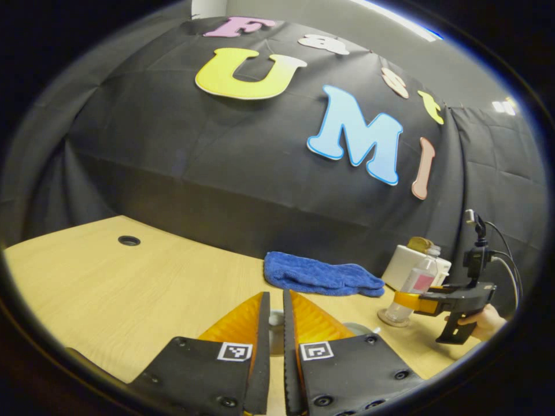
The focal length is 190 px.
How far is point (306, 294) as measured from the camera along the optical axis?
0.369m

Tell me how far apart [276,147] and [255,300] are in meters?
0.466

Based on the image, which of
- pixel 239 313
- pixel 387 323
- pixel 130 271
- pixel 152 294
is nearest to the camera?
pixel 239 313

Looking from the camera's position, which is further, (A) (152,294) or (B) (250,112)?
(B) (250,112)

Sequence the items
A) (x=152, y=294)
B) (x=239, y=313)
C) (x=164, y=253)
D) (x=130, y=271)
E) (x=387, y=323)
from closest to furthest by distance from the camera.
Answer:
(x=239, y=313) → (x=152, y=294) → (x=130, y=271) → (x=387, y=323) → (x=164, y=253)

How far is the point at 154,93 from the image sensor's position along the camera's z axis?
0.385m

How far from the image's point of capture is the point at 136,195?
438 millimetres

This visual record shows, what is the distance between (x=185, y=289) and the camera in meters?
0.253

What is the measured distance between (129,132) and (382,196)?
0.879m

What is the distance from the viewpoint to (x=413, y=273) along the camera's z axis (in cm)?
27.9

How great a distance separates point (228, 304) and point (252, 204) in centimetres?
31.3

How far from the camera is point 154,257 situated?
0.311 m

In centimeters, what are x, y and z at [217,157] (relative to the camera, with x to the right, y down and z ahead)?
(-16.2, -15.8, 46.8)

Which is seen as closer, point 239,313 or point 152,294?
point 239,313

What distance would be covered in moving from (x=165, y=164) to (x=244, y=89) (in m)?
0.346

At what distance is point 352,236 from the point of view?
1.860 ft

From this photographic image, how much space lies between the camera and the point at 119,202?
0.431 m

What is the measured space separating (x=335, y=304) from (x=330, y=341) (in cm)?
34.3

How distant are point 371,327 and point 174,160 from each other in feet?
2.143

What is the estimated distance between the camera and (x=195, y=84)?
1.342 feet

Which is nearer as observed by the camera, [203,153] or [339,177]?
[203,153]

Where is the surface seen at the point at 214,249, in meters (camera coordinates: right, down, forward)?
(-0.179, 0.133, 0.494)

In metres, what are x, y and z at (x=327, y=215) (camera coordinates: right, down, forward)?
(0.151, 0.026, 0.544)
